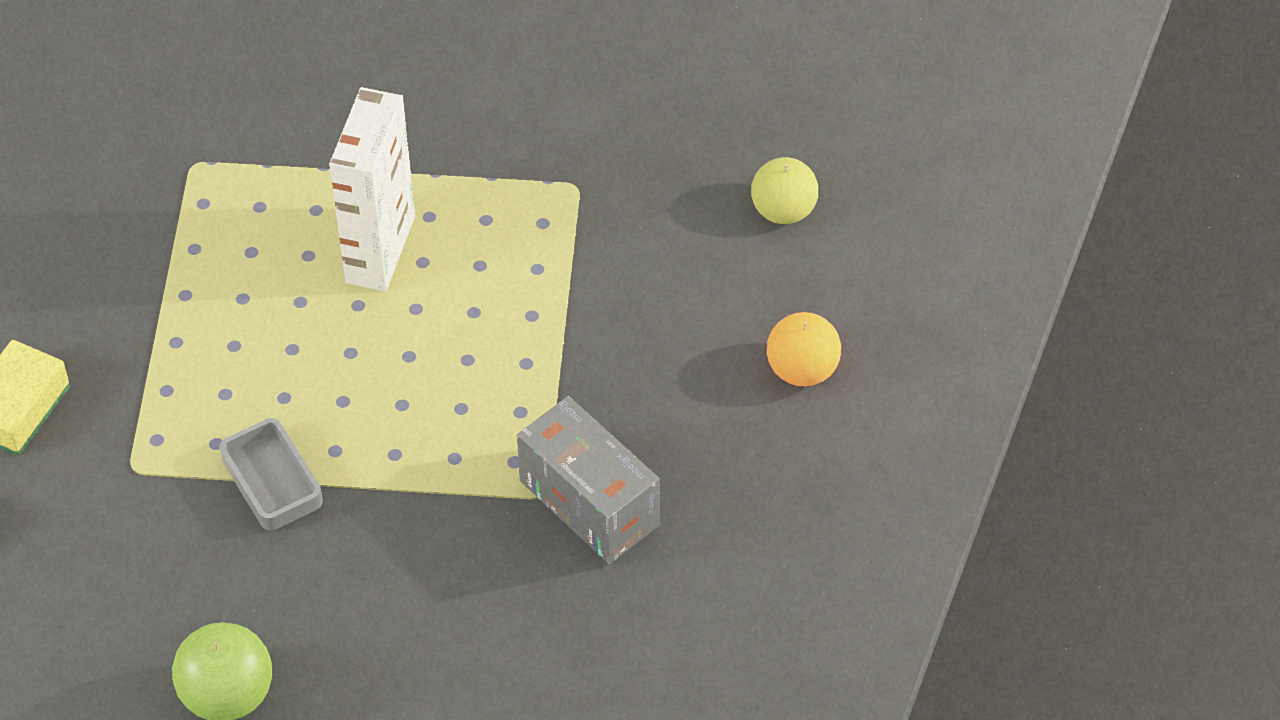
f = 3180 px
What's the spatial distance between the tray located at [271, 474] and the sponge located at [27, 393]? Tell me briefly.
Straight line: 0.23 m.
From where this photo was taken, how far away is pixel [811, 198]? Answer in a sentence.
It's 2.95 m away.
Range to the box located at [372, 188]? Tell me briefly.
Estimated at 2.81 m.
